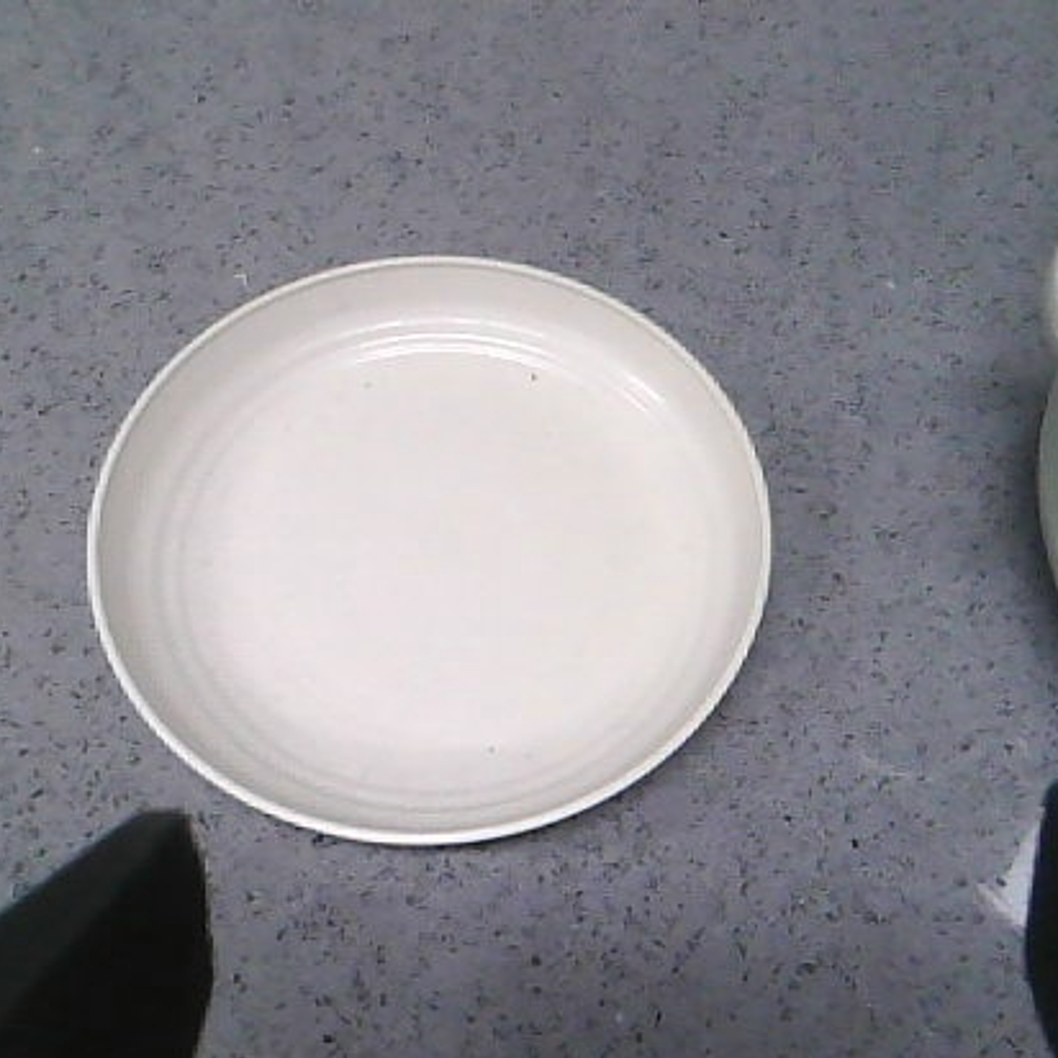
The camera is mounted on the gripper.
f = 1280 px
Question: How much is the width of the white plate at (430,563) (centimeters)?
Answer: 19.2 cm.

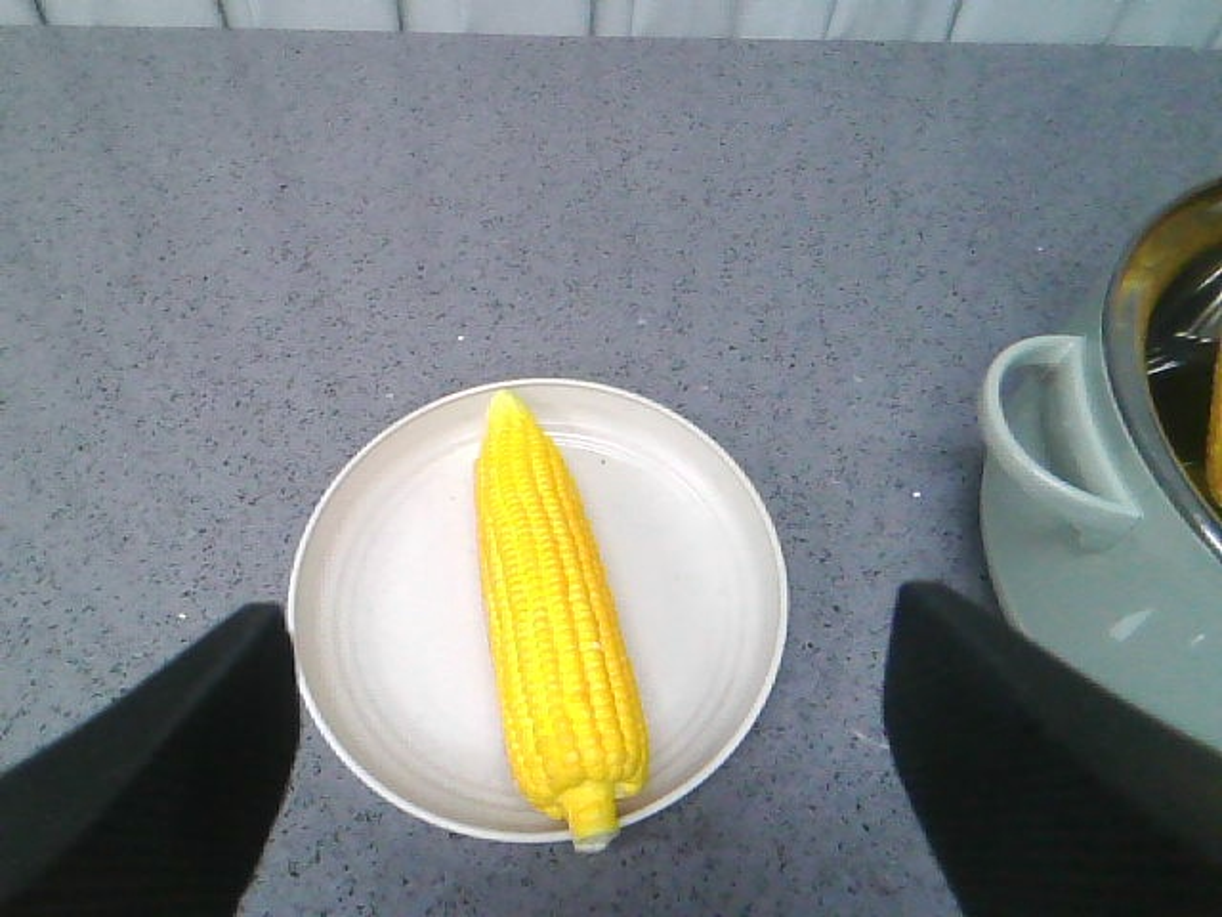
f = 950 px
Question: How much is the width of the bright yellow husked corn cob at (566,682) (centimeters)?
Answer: 4.6 cm.

